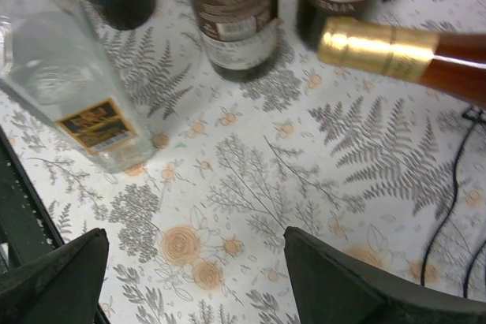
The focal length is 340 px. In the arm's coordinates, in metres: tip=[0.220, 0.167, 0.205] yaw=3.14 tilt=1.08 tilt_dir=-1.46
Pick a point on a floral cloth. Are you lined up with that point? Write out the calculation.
Floral cloth: pixel (313, 149)
Spot straight below the gripper: (239, 248)
Offset right in the picture: about 0.078 m
Offset up in the picture: about 0.097 m
Picture right, in the arm's axes = (cos(yaw), sin(yaw)) = (cos(3.14), sin(3.14)) = (-1.000, 0.002)
Picture up, in the arm's axes = (-sin(yaw), cos(yaw)) = (-0.002, -1.000)
Move = offset right * picture right + offset up * picture up = 0.078 * (-1.000, 0.002) + 0.097 * (-0.002, -1.000) = (-0.078, -0.097) m
New position = tip + move = (0.220, 0.167) + (-0.078, -0.097) = (0.142, 0.070) m
Distance to move = sqrt((-0.078)^2 + (-0.097)^2) = 0.124 m
Lined up (within 0.02 m)? 0.124 >= 0.02, so no
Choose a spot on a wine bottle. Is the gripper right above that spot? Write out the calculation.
Wine bottle: pixel (313, 23)
Spot straight below the gripper: (239, 248)
Offset right in the picture: about 0.081 m
Offset up in the picture: about 0.205 m
Picture right, in the arm's axes = (cos(yaw), sin(yaw)) = (cos(3.14), sin(3.14)) = (-1.000, 0.002)
Picture up, in the arm's axes = (-sin(yaw), cos(yaw)) = (-0.002, -1.000)
Move = offset right * picture right + offset up * picture up = 0.081 * (-1.000, 0.002) + 0.205 * (-0.002, -1.000) = (-0.081, -0.205) m
New position = tip + move = (0.220, 0.167) + (-0.081, -0.205) = (0.139, -0.038) m
Distance to move = sqrt((-0.081)^2 + (-0.205)^2) = 0.220 m
Lined up (within 0.02 m)? 0.220 >= 0.02, so no
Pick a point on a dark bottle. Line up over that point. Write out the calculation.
Dark bottle: pixel (239, 21)
Spot straight below the gripper: (239, 248)
Offset right in the picture: about 0.016 m
Offset up in the picture: about 0.171 m
Picture right, in the arm's axes = (cos(yaw), sin(yaw)) = (cos(3.14), sin(3.14)) = (-1.000, 0.002)
Picture up, in the arm's axes = (-sin(yaw), cos(yaw)) = (-0.002, -1.000)
Move = offset right * picture right + offset up * picture up = 0.016 * (-1.000, 0.002) + 0.171 * (-0.002, -1.000) = (-0.016, -0.171) m
New position = tip + move = (0.220, 0.167) + (-0.016, -0.171) = (0.204, -0.004) m
Distance to move = sqrt((-0.016)^2 + (-0.171)^2) = 0.172 m
Lined up to begin with (within 0.02 m)? 0.172 >= 0.02, so no
